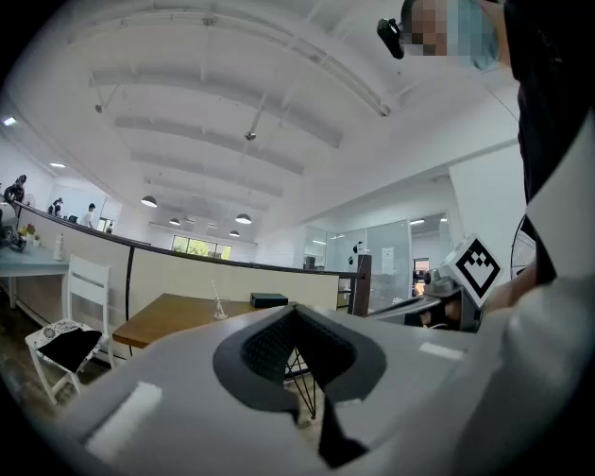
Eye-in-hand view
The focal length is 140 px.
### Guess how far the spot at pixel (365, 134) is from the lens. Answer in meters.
The camera is 2.2 meters from the spot at pixel (365, 134).

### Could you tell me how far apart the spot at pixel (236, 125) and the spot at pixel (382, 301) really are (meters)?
Roughly 5.5 meters.

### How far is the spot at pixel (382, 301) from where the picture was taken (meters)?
Estimated at 3.2 meters.

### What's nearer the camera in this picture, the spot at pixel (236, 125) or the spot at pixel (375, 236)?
The spot at pixel (236, 125) is in front.

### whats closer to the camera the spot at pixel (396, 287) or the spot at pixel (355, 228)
The nearer one is the spot at pixel (396, 287).

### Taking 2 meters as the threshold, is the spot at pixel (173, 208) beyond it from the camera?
Yes

